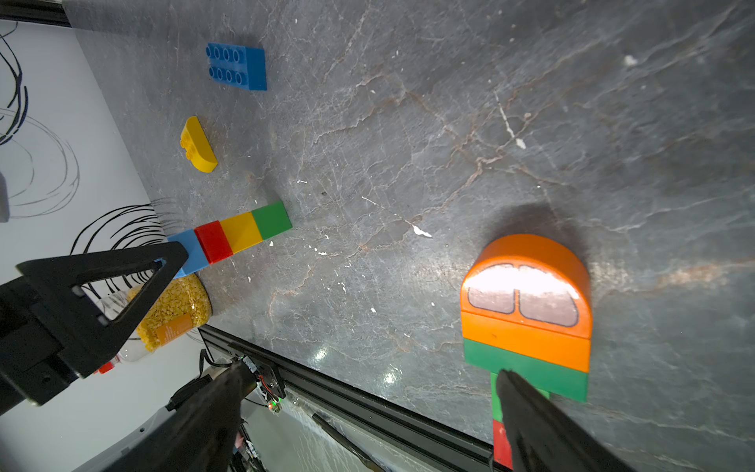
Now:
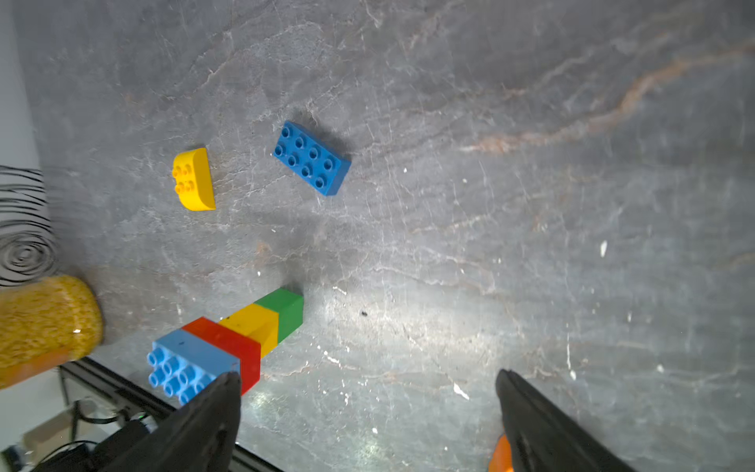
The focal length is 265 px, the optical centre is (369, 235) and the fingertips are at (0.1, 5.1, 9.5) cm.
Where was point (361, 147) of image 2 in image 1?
[264, 27]
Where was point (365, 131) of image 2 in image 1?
[260, 8]
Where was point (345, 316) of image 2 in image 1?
[314, 205]
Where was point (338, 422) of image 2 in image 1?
[347, 313]
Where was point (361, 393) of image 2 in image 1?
[351, 276]
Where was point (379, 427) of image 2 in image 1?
[375, 305]
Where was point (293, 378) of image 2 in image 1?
[306, 285]
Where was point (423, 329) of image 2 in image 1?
[368, 180]
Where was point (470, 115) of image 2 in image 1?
out of view
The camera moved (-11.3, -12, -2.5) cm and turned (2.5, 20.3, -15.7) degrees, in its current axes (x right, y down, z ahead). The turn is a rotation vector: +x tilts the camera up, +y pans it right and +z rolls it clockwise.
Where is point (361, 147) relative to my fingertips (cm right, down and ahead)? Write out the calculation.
Match in image 1: (264, 27)
Lens distortion: small
Without the rotation = (264, 27) rotated by (-2.5, -20.3, 15.7) degrees = (216, -28)
Disparity in y = -28 - 147 = -175 px
Pixels from centre = -28 - 235 = -263 px
Depth = (focal length · move down - pixels from centre · move ahead) / disparity = (265 · (-12) - (-263) · (-2.5)) / (-175) = (-3180 - 657.5) / (-175) = -3837.5 / (-175) = 21.9 cm
Right of the camera ≈ -0.7 cm
Down from the camera ≈ -6.8 cm
Offset = (right, down, depth) - fingertips = (-0.7, -6.8, 21.9) - (0.1, 5.1, 9.5) = (-0.8, -11.9, 12.4) cm
Would the fingertips close on that exact spot? no
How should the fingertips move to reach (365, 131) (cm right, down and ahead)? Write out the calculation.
Match in image 1: (260, 8)
Lens distortion: small
Without the rotation = (260, 8) rotated by (-2.5, -20.3, 15.7) degrees = (218, -50)
Disparity in y = -50 - 131 = -181 px
Pixels from centre = -50 - 235 = -285 px
Depth = (focal length · move down - pixels from centre · move ahead) / disparity = (265 · (-12) - (-285) · (-2.5)) / (-181) = (-3180 - 712.5) / (-181) = -3892.5 / (-181) = 21.5 cm
Right of the camera ≈ -0.3 cm
Down from the camera ≈ -7.9 cm
Offset = (right, down, depth) - fingertips = (-0.3, -7.9, 21.5) - (0.1, 5.1, 9.5) = (-0.4, -13.0, 12.0) cm
Would the fingertips close on that exact spot? no
